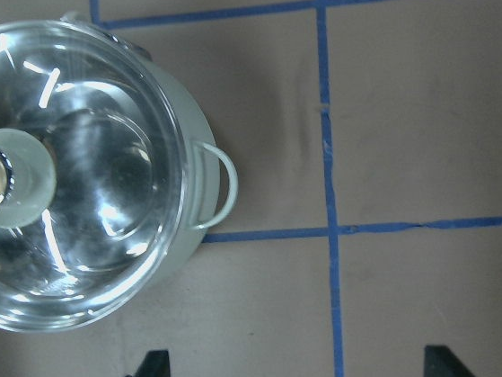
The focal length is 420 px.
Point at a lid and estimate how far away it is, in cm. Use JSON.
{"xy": [118, 196], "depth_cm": 41.2}
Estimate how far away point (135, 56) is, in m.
0.317
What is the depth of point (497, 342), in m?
0.432
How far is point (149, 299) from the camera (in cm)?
46.2
